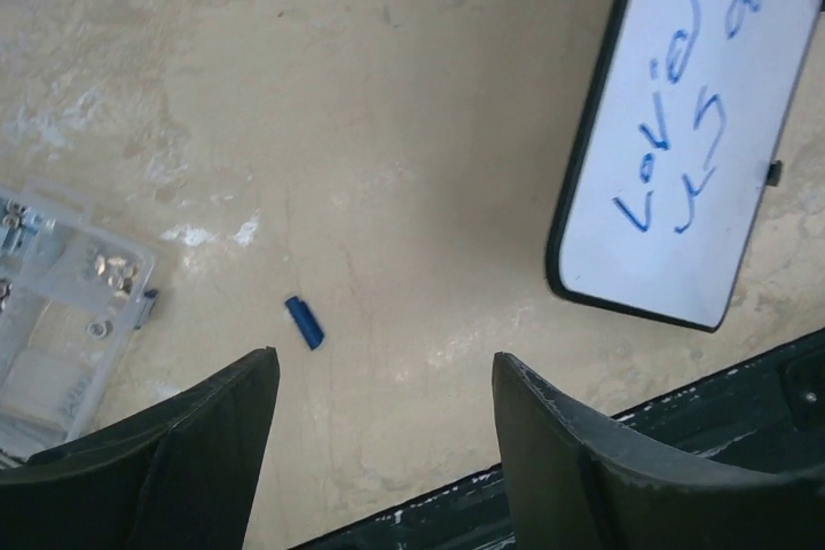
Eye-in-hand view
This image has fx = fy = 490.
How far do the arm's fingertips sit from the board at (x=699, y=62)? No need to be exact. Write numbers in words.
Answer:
twenty-five centimetres
